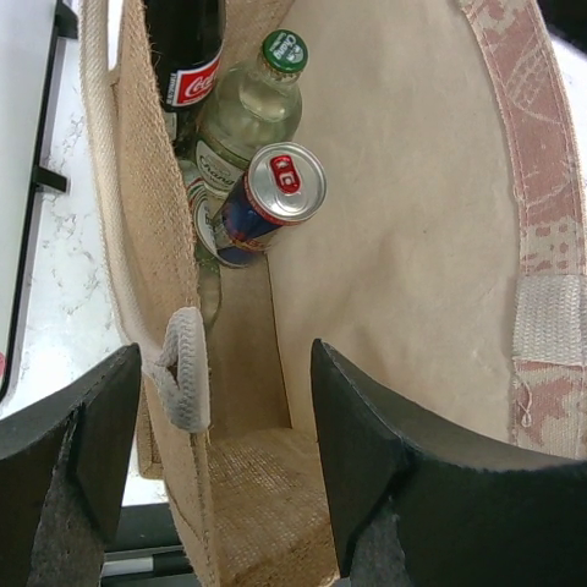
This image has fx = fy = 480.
To center on the cola bottle at pixel <193, 67>, the arm must translate left.
Measured along the approach axis, the fingertips are short of the red-and-blue can at pixel <268, 199> by 146 mm.
Only counting the approach direction, the cola bottle at pixel <193, 67> is forward of the fingertip plane by 194 mm.
The off-center distance of the red-and-blue can at pixel <268, 199> from the gripper centerline is 25 mm right.
